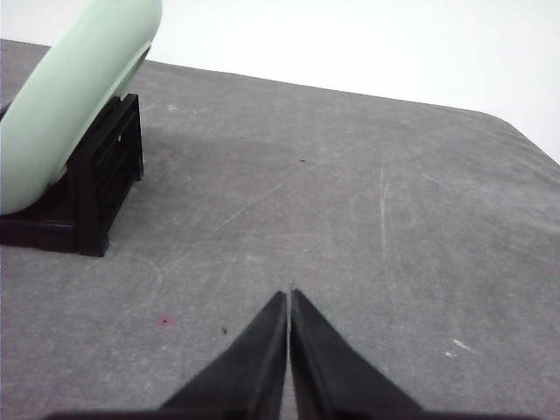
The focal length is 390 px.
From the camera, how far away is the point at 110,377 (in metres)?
0.210

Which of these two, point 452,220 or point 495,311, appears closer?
point 495,311

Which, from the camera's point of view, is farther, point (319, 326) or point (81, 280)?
point (81, 280)

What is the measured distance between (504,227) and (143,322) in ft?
1.144

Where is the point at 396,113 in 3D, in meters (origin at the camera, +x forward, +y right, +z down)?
(0.654, 0.180, -0.158)

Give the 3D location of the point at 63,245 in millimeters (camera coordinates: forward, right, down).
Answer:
(275, -155, 25)

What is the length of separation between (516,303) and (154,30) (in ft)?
1.077

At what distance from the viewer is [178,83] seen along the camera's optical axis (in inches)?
23.65

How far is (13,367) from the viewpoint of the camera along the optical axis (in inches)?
8.11

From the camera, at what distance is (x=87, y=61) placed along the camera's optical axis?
7.83 inches

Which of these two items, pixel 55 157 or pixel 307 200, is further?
pixel 307 200

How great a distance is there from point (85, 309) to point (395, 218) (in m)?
0.272

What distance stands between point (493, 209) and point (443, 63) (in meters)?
0.343

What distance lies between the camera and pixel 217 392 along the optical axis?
0.231 ft

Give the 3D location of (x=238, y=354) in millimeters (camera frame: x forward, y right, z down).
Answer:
(83, -10, 31)

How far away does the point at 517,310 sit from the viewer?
0.995 ft

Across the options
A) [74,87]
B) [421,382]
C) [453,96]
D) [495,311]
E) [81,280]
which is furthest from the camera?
[453,96]

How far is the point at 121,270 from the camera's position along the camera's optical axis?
27.3cm

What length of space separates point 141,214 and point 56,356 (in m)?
0.135

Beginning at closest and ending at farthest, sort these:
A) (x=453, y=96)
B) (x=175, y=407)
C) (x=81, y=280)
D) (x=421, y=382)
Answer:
(x=175, y=407), (x=421, y=382), (x=81, y=280), (x=453, y=96)

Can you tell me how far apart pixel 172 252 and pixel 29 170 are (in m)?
0.113

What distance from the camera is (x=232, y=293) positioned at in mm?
272

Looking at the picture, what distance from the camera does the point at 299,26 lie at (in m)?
0.641
